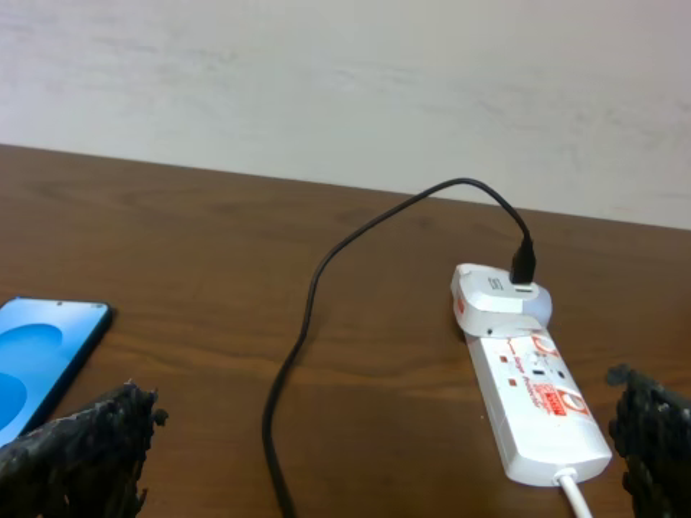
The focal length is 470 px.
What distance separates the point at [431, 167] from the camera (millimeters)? 586
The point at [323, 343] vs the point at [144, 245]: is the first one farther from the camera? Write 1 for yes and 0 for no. 0
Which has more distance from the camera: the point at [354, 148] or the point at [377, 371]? point at [354, 148]
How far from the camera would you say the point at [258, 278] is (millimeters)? 414
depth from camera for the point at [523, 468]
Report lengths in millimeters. 253
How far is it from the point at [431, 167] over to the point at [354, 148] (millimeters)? 99
